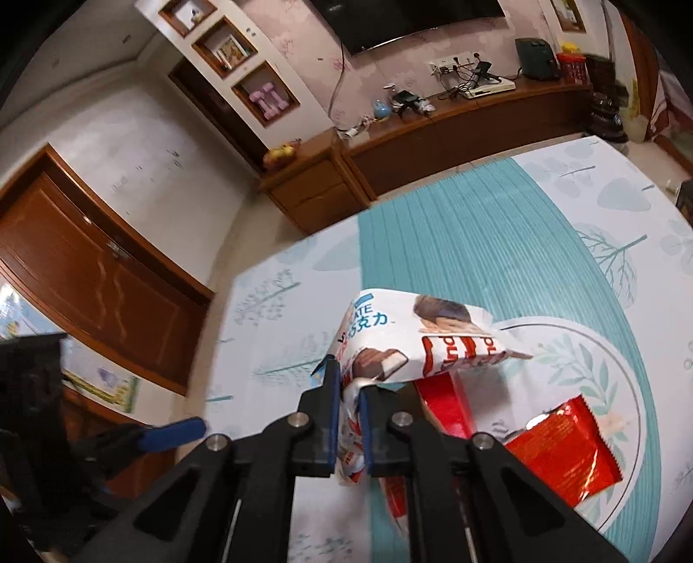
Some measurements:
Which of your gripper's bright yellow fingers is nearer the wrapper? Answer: The gripper's fingers are black, not yellow.
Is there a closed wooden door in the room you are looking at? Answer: Yes, on the left.
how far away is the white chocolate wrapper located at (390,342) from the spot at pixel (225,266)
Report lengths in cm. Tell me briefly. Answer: It comes to 239.0 centimetres.
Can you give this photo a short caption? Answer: Robot gripper holding a wrapper above a table
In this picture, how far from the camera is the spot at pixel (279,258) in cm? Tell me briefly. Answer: It's about 39.3 centimetres away.
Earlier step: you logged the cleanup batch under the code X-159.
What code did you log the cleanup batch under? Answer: I logged the cleanup batch under the code X-159.
